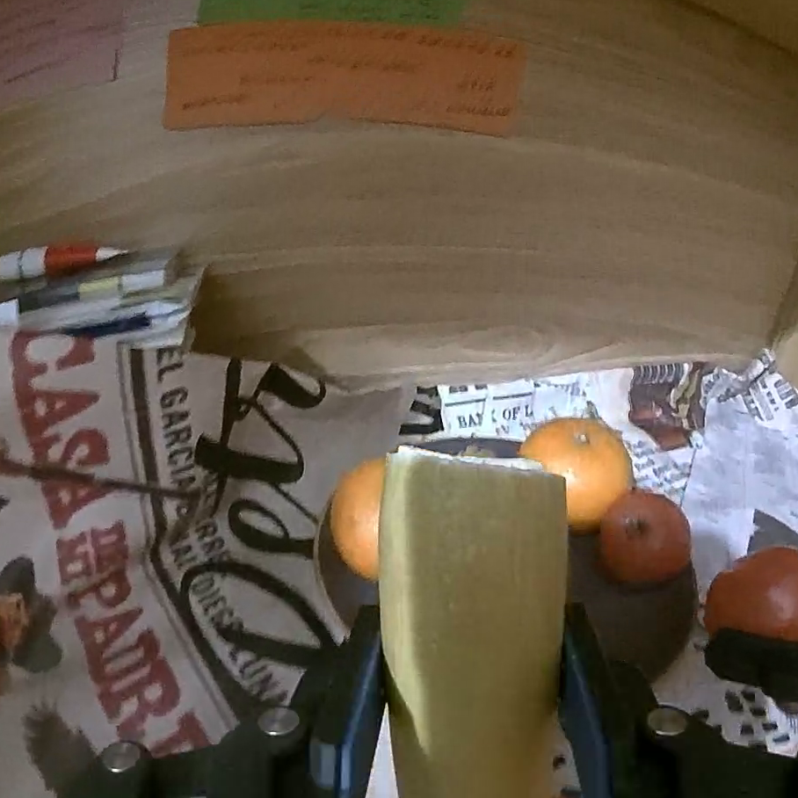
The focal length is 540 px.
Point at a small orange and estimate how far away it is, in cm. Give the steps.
Position in the image: (353, 515)
Opposite edges: (351, 570), (358, 464)
Size in pixels = √((358 − 351)² + (570 − 464)²) = 106 px
Physical size ≈ 4.8 cm
Depth = focal length × physical size / size in pixels = 540 × 4.8 / 106 = 24.5 cm
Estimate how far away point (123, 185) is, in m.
0.220
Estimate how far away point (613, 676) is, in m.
0.090
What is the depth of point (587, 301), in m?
0.387
